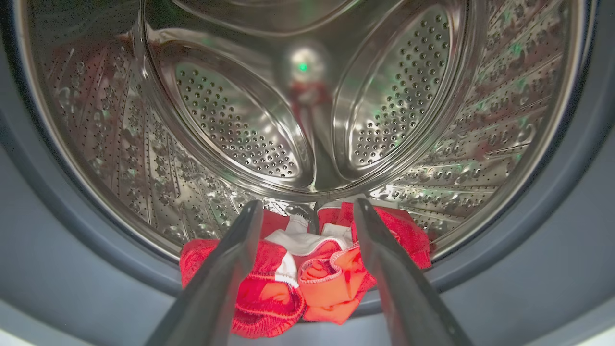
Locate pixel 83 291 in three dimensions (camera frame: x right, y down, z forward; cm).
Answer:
(-14.7, 8.2, 14.7)

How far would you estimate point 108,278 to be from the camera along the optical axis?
16.5 centimetres

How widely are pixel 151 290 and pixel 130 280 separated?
0.70 inches

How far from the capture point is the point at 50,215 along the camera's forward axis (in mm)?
144

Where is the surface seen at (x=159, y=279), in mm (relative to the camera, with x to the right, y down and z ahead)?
(-124, 94, 193)

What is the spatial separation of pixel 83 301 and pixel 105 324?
0.021m

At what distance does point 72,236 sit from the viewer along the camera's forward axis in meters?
0.155

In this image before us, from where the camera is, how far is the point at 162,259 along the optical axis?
0.199 metres

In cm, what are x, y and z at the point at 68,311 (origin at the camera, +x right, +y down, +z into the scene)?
(-14.6, 8.7, 13.4)

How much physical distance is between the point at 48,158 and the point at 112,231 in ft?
0.233

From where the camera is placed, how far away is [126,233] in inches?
7.73

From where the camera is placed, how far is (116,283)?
168 mm

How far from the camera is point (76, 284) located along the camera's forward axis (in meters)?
0.145

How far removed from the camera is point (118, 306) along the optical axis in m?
0.160

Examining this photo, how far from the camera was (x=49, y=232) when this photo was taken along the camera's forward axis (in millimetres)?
139

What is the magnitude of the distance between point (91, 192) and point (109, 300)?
8.5 centimetres
